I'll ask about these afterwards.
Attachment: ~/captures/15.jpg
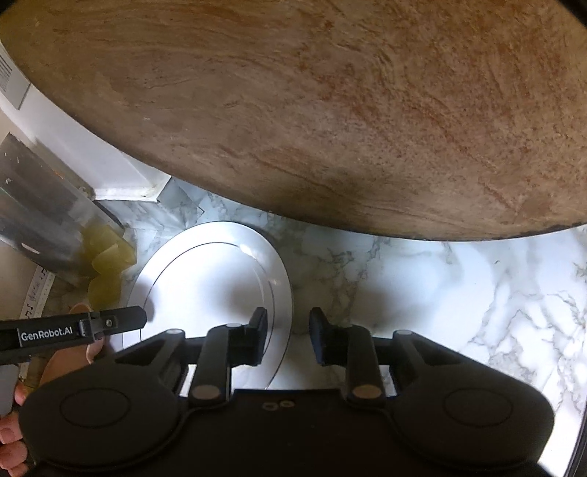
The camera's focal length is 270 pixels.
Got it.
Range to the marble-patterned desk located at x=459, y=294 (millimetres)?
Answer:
144
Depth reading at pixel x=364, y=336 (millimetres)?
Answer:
88
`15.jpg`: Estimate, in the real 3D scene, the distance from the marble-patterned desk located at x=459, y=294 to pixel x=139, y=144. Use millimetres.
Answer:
215
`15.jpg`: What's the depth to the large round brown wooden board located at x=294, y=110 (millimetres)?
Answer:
99
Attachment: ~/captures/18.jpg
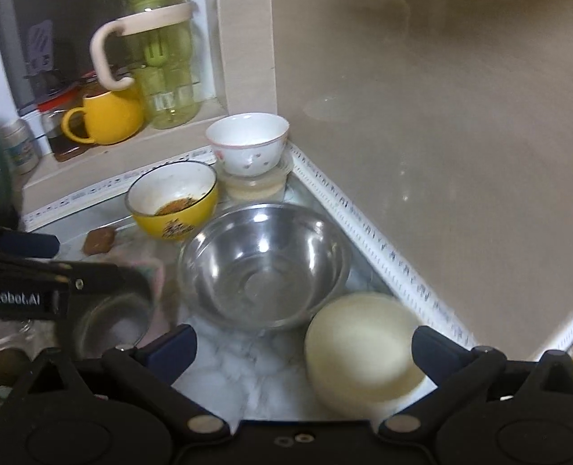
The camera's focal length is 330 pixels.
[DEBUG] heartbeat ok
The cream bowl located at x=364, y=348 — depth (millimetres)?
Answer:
318
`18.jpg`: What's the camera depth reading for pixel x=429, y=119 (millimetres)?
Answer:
221
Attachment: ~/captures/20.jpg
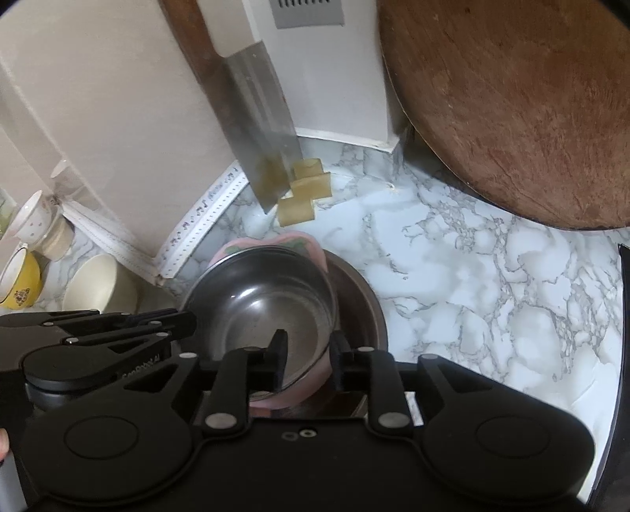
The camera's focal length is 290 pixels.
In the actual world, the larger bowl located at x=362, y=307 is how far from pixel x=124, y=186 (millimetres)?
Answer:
218
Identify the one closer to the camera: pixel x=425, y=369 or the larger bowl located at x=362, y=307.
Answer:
pixel x=425, y=369
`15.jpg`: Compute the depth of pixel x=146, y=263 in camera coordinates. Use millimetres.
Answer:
249
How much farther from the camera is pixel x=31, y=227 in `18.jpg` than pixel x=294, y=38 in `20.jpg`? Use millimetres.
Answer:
180
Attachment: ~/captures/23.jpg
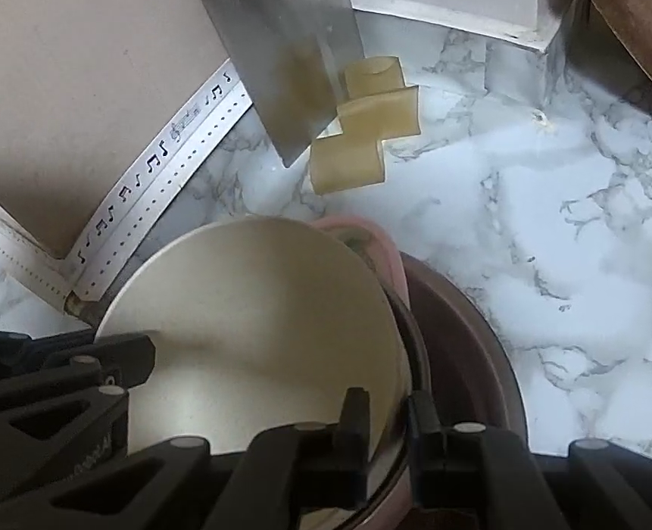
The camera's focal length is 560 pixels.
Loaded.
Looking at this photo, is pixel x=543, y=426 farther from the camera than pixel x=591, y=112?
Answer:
no
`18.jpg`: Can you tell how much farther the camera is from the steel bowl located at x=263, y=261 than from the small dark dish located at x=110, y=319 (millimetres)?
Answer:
101
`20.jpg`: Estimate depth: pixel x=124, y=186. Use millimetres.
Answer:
206
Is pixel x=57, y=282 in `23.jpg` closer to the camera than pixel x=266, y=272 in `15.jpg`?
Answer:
no
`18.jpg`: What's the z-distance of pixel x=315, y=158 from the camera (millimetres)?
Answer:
437
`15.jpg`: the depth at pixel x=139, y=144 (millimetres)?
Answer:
139
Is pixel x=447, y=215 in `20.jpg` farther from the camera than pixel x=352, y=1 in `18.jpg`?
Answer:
yes
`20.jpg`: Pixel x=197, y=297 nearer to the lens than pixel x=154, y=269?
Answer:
yes
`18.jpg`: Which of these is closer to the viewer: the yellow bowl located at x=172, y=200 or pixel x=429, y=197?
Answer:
pixel x=429, y=197
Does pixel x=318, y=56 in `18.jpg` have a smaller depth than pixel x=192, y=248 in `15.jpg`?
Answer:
no
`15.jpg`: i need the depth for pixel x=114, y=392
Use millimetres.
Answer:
48
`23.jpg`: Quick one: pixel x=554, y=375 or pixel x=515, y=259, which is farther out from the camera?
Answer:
pixel x=515, y=259
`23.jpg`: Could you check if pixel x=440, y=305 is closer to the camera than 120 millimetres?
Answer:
no
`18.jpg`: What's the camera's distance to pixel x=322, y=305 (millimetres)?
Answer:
303
